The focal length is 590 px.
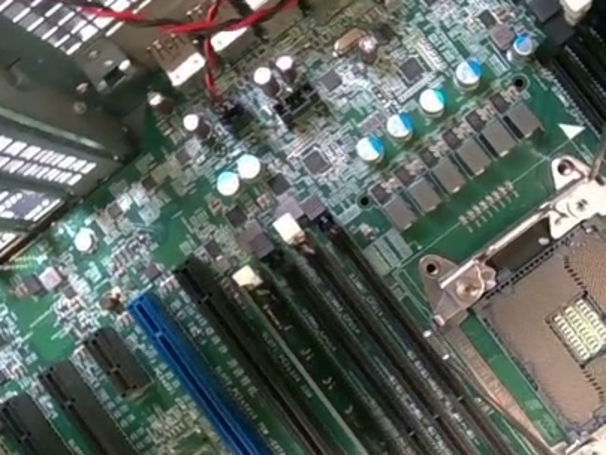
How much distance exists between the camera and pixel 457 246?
0.200 m

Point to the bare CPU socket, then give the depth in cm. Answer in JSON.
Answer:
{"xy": [582, 328], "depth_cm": 19.2}

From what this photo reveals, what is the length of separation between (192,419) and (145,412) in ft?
0.057

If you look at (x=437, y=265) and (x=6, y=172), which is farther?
(x=437, y=265)

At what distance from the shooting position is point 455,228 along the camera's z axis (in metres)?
0.200

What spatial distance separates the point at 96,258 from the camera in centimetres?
22.0

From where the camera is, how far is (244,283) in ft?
0.599

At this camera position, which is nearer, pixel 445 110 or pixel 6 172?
pixel 6 172

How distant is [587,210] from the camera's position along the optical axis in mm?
190

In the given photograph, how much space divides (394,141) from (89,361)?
136mm

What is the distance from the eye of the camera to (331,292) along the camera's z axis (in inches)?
8.03

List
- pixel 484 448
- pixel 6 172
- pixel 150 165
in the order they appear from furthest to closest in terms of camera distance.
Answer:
1. pixel 150 165
2. pixel 484 448
3. pixel 6 172

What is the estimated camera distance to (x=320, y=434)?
199 mm

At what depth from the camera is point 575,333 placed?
0.634 ft

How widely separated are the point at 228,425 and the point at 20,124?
113 millimetres

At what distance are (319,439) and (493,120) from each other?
4.86 inches

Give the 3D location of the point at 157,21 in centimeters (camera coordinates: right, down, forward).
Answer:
(-4.3, -6.2, 18.3)

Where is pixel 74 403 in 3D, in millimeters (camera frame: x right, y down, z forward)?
(-79, 61, 207)
